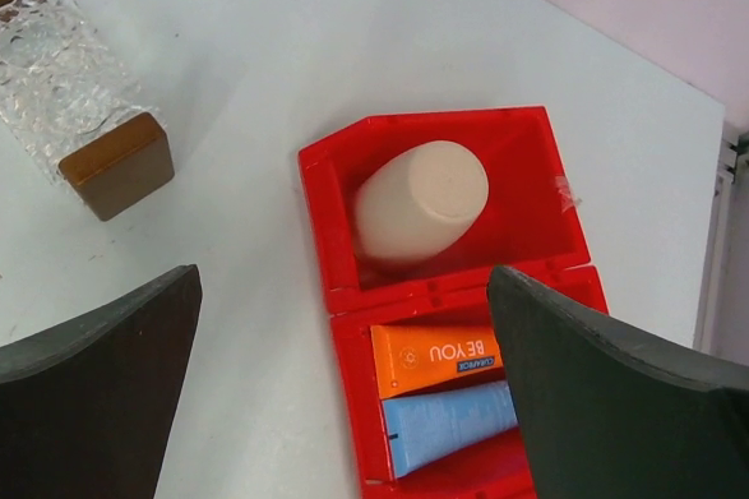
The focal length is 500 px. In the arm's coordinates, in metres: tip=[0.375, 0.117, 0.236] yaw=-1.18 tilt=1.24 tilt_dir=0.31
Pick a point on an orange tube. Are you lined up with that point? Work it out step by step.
Orange tube: pixel (415, 356)
Where the gripper would land, going straight down: (270, 344)
Gap right in the image ≈ 0.090 m
Gap up in the image ≈ -0.009 m
Image right, in the arm's axes = (cos(yaw), sin(yaw)) = (cos(-1.18), sin(-1.18)) = (0.381, -0.925)
Image up, in the arm's axes = (-sin(yaw), cos(yaw)) = (0.925, 0.381)
Move = gap right × image right + gap up × image up = 0.090 × (0.381, -0.925) + (-0.009) × (0.925, 0.381) = (0.026, -0.087) m
Goal = tip + move = (0.375, 0.117) + (0.026, -0.087) = (0.401, 0.030) m
Distance to move = √(0.026² + (-0.087)²) = 0.091 m
Lined up (within 0.02 m)? 0.091 ≥ 0.02, so no
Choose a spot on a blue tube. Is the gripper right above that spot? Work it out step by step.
Blue tube: pixel (435, 425)
Where the gripper would land, going straight down: (270, 344)
Gap right in the image ≈ 0.104 m
Gap up in the image ≈ -0.052 m
Image right, in the arm's axes = (cos(yaw), sin(yaw)) = (cos(-1.18), sin(-1.18)) = (0.381, -0.925)
Image up, in the arm's axes = (-sin(yaw), cos(yaw)) = (0.925, 0.381)
Move = gap right × image right + gap up × image up = 0.104 × (0.381, -0.925) + (-0.052) × (0.925, 0.381) = (-0.008, -0.116) m
Goal = tip + move = (0.375, 0.117) + (-0.008, -0.116) = (0.367, 0.001) m
Distance to move = √((-0.008)² + (-0.116)²) = 0.116 m
Lined up (within 0.02 m)? 0.116 ≥ 0.02, so no
